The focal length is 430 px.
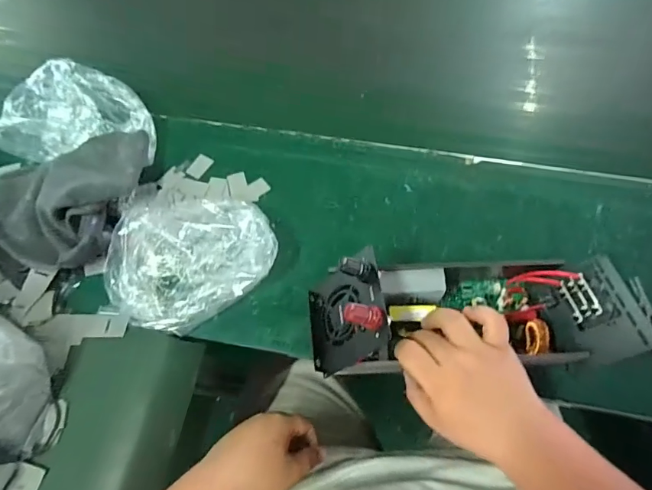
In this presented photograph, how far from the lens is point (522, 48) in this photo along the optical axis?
4.231 ft

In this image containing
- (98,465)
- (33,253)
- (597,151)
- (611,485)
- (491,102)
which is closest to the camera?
(611,485)

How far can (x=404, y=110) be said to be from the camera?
137.6 centimetres

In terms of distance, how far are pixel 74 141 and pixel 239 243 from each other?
27.1 cm

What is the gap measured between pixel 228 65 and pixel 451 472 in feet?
3.350

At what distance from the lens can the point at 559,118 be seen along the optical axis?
5.089ft

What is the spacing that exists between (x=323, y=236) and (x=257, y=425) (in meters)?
0.218

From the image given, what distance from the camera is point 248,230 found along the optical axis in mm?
478

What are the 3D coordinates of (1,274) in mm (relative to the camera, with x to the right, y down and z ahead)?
(-371, 34, 519)

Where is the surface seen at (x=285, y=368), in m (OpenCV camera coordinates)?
(-0.062, 0.193, 0.682)

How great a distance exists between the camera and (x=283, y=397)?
671 mm

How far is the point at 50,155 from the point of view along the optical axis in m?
0.579

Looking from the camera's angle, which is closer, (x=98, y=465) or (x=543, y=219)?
(x=98, y=465)

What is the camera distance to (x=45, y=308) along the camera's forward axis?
0.501 metres

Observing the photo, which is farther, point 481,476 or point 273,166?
point 273,166

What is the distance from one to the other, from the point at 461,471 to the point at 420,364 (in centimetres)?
22.0

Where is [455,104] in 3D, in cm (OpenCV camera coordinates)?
(42.1, -45.3, 138.5)

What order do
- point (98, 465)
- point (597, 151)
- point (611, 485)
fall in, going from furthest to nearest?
point (597, 151)
point (98, 465)
point (611, 485)

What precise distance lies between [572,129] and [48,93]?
64.04 inches

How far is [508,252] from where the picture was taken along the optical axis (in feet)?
1.621

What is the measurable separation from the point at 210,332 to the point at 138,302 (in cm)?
8.6

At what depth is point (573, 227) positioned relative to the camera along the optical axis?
1.660ft

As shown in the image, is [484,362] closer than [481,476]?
Yes
